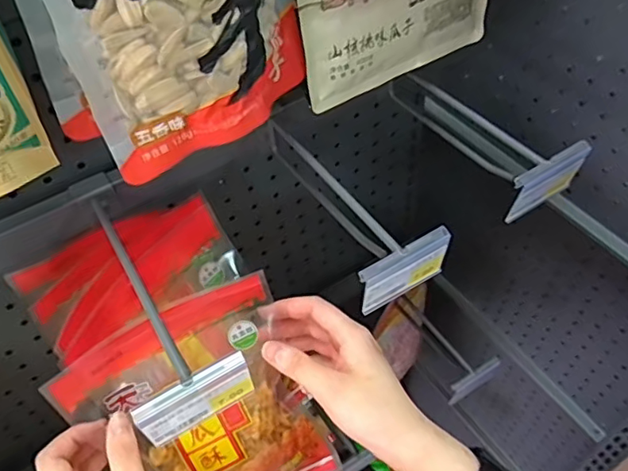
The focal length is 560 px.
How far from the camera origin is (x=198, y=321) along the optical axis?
14.83 inches

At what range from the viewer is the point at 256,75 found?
0.343 m

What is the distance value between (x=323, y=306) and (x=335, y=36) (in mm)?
183

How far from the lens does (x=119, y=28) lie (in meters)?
0.281

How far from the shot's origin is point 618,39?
0.489 meters

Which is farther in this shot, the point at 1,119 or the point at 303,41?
the point at 303,41

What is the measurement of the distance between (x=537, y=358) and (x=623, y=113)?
1.329 ft

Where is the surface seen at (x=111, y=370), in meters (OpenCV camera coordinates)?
(-0.127, 0.085, 0.357)

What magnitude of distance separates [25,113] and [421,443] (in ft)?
0.994

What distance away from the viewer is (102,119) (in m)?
0.303

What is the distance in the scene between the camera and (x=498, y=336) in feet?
2.798

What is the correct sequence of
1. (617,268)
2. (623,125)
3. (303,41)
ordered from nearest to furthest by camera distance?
(303,41) → (623,125) → (617,268)

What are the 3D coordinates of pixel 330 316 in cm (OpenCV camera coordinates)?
(1.2, 5.6, 38.8)

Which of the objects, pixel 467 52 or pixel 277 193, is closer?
pixel 277 193

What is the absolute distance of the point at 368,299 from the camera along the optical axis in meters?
0.343

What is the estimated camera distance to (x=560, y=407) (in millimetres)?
788

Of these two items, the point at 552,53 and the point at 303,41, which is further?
the point at 552,53

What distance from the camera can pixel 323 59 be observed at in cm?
38.5

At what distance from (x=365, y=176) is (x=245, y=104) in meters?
0.310

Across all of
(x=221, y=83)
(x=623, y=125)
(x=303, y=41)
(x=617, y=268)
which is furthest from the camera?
(x=617, y=268)

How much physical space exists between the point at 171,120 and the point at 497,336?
26.80 inches

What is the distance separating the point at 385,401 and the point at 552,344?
0.496m

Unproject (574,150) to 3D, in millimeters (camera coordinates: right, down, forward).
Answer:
(174, -57, 373)
